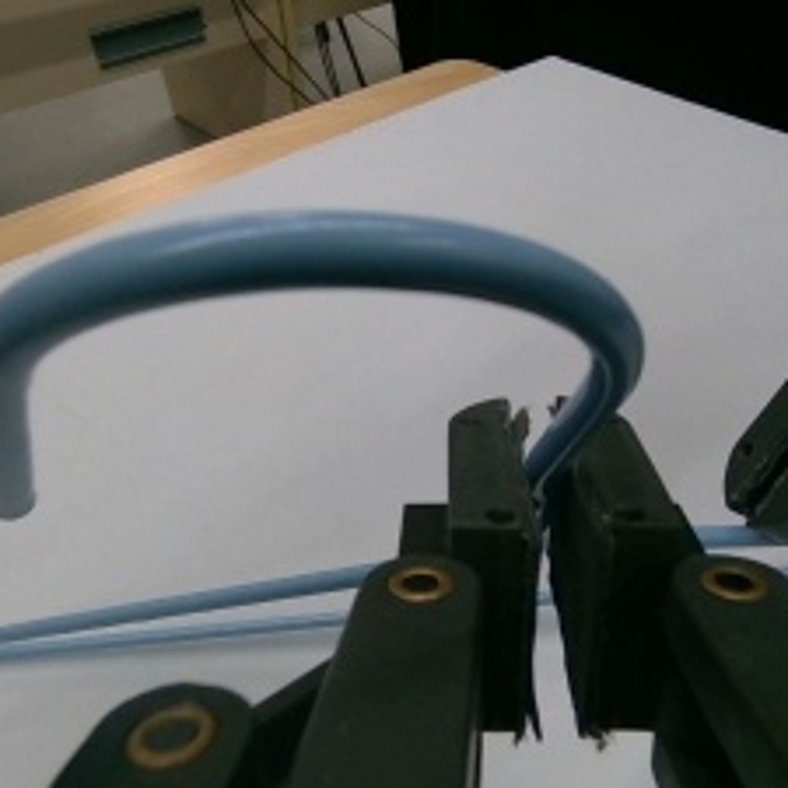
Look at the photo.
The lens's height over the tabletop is 0.206 metres.
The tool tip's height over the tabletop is 0.121 metres.
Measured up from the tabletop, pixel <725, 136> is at 0.000 metres.
